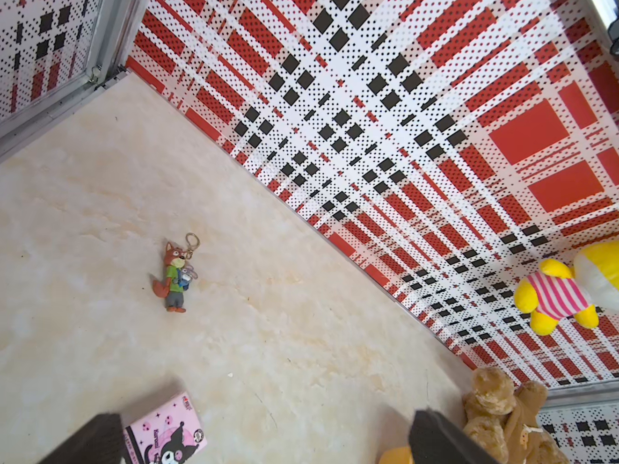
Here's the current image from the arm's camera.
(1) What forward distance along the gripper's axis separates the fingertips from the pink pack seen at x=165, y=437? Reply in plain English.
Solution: For the fingertips to be even with the pink pack seen at x=165, y=437, the arm must advance 0.122 m.
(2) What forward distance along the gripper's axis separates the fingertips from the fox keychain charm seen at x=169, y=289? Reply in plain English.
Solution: For the fingertips to be even with the fox keychain charm seen at x=169, y=289, the arm must advance 0.246 m.
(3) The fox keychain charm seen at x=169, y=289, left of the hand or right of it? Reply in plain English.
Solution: Relative to the end effector, the fox keychain charm seen at x=169, y=289 falls on the left.
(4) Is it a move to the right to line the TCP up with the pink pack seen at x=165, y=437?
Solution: No
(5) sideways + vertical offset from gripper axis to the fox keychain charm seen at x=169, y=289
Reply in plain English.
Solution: Aligning the claw with the fox keychain charm seen at x=169, y=289 in the gripper frame takes 0.112 m left and 0.117 m down.
